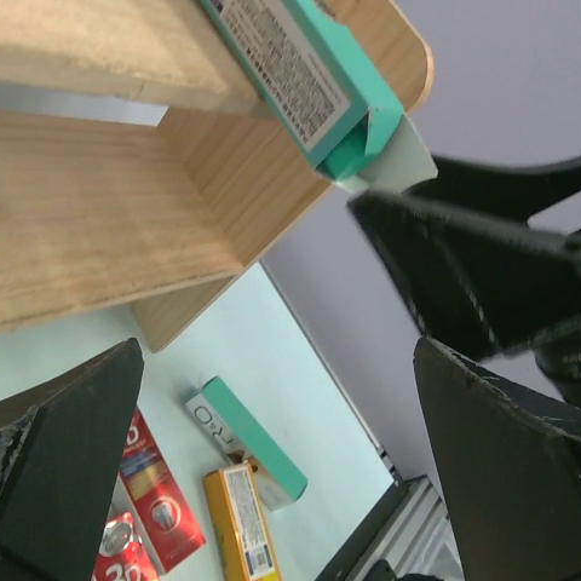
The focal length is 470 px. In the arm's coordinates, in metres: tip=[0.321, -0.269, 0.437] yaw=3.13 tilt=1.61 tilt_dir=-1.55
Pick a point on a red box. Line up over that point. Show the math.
Red box: pixel (149, 493)
Where the gripper would land: (56, 522)
Offset right in the picture ≈ 0.124 m
Offset up in the picture ≈ 0.092 m
Picture right, in the arm's axes = (cos(yaw), sin(yaw)) = (cos(3.13), sin(3.13)) = (-1.000, 0.012)
Picture up, in the arm's axes = (-sin(yaw), cos(yaw)) = (-0.012, -1.000)
Move = offset right × picture right + offset up × picture up = 0.124 × (-1.000, 0.012) + 0.092 × (-0.012, -1.000) = (-0.125, -0.091) m
Target = tip + move = (0.321, -0.269) + (-0.125, -0.091) = (0.196, -0.360) m
Distance to move = √((-0.125)² + (-0.091)²) = 0.155 m
Lined up before moving (within 0.02 m)? 0.155 ≥ 0.02, so no
